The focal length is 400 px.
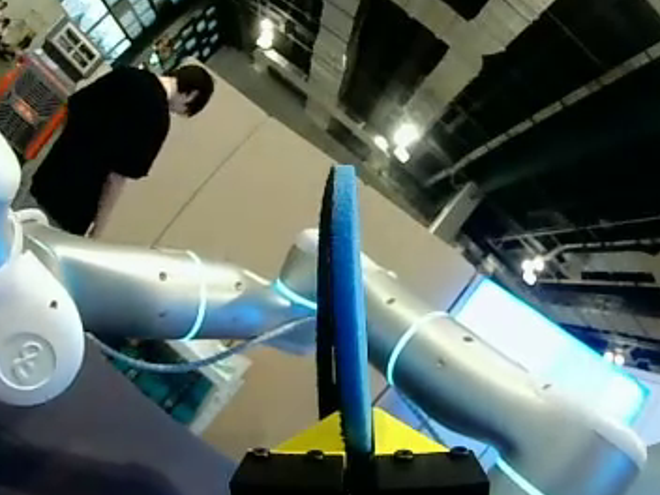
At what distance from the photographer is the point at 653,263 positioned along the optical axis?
18.580 ft

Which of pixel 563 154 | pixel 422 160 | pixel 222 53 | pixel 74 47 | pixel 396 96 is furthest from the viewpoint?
pixel 222 53

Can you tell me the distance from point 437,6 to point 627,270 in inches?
243.27

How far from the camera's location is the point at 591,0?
3.488 meters

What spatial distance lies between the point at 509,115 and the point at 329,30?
13.070ft

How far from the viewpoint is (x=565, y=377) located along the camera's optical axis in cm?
150.4

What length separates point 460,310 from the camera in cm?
184.4

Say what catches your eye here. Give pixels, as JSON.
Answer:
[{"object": "blue insole", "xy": [344, 287]}]

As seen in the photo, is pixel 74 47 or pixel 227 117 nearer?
pixel 227 117

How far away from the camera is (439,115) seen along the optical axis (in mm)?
7187

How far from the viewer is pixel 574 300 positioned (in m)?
8.074

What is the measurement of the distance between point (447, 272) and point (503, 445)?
1.848 metres

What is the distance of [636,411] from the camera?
4.092 feet

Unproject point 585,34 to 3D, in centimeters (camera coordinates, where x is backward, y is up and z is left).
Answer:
(-394.4, 292.7, -335.5)

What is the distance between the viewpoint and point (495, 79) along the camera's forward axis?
18.842 feet

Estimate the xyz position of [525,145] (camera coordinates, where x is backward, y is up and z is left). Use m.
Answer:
(-6.357, 1.876, -3.491)

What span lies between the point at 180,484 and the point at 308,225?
1641 mm

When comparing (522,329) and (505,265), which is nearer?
(522,329)
